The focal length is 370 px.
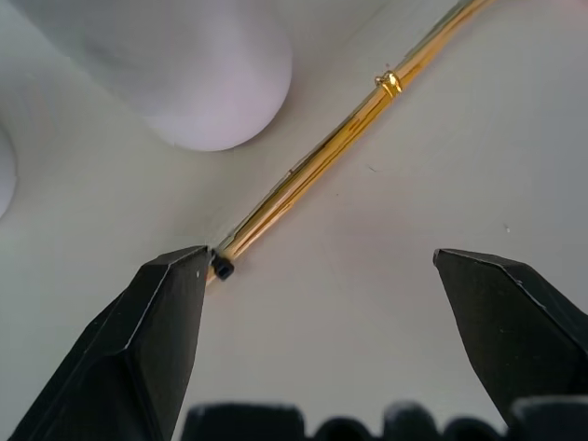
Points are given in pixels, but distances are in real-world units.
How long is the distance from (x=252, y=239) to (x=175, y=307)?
0.10m

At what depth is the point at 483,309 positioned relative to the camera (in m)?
0.08

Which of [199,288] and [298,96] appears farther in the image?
[298,96]

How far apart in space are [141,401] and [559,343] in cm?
7.1

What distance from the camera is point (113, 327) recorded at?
0.201 ft

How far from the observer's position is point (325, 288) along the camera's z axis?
0.16 metres

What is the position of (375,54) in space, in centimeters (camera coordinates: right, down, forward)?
(3.9, -8.0, 17.8)

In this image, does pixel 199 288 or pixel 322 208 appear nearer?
pixel 199 288

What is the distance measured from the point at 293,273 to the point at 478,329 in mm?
93

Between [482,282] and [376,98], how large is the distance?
0.381 feet

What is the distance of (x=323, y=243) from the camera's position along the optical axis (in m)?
0.17

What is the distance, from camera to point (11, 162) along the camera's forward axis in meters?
0.20

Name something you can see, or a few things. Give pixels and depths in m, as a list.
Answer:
- stalks (312, 165): 0.172 m

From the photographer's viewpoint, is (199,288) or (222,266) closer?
(199,288)

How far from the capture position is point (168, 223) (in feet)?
0.58

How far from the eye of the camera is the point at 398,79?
174mm

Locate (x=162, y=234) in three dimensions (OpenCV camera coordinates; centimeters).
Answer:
(-6.4, 0.7, 17.7)

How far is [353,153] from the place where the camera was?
17.3cm
